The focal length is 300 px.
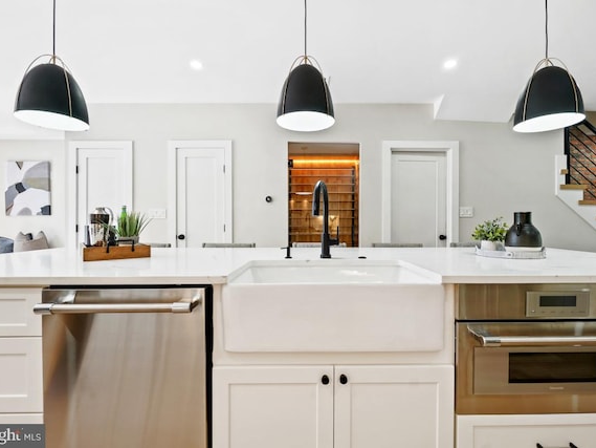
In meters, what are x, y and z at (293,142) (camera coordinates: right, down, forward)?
(-0.05, -1.07, 3.96)

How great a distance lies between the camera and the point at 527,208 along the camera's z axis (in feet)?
12.5

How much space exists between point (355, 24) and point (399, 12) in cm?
39

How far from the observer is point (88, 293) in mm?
987

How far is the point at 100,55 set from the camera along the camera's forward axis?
3.16 metres

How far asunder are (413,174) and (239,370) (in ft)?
12.0

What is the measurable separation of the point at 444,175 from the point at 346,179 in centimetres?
227

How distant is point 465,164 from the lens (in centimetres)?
387

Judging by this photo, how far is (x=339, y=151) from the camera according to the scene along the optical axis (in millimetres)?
4929

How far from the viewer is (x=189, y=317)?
98 cm

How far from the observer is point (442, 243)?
397cm

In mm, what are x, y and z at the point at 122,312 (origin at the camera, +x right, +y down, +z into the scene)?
(-545, 274, 958)

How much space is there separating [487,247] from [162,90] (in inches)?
148

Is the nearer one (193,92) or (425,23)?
(425,23)

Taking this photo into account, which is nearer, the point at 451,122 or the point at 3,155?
the point at 451,122

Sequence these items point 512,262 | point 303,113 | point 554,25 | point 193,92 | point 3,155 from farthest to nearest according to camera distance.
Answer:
point 3,155 → point 193,92 → point 554,25 → point 303,113 → point 512,262

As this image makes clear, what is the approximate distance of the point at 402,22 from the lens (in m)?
2.74

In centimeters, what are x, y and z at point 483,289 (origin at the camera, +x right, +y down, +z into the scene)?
(61, 21, 97)

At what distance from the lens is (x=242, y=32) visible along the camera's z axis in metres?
2.87

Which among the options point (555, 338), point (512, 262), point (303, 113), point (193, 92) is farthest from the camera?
point (193, 92)

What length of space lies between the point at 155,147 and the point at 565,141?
17.4 ft

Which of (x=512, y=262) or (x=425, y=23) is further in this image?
(x=425, y=23)

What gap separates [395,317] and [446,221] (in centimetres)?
342
